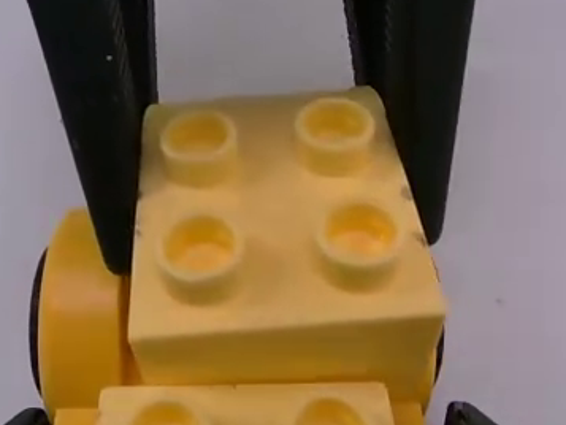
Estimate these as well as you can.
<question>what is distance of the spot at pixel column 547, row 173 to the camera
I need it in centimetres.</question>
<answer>It's 15.3 cm away.</answer>
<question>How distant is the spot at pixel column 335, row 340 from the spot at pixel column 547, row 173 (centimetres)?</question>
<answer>~10.8 cm</answer>
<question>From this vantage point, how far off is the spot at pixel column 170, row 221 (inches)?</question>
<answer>It's 2.7 in away.</answer>
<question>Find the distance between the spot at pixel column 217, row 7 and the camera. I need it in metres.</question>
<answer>It's roughly 0.195 m from the lens.</answer>
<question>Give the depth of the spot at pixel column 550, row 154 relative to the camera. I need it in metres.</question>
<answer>Roughly 0.158 m from the viewpoint.</answer>
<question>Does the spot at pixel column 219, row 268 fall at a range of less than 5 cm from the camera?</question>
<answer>no</answer>
